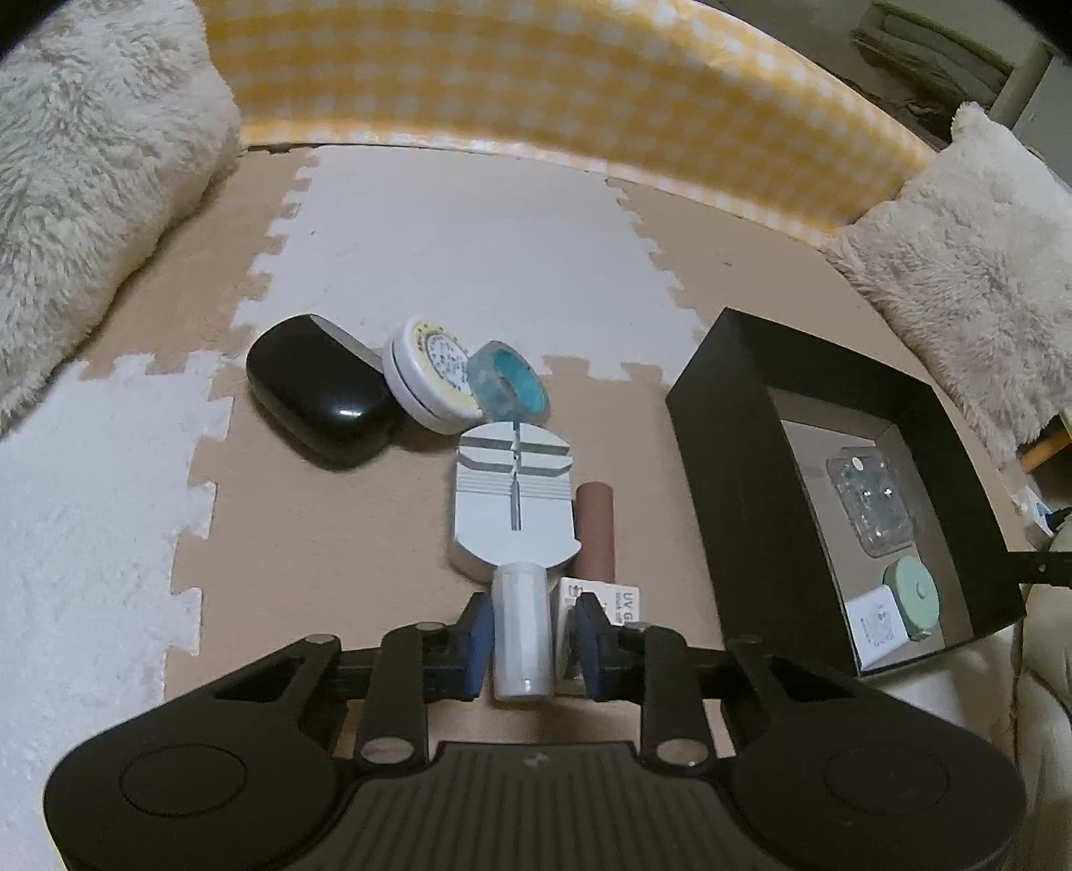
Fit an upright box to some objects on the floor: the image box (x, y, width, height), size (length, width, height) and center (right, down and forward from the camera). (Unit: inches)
- black computer mouse: [246, 314, 159, 154]; [3.0, 1.8, 1.2]; [-3.6, -0.7, 7.9] in
- teal tape roll: [466, 341, 83, 84]; [1.6, 1.4, 1.3]; [-0.5, -0.8, 9.0] in

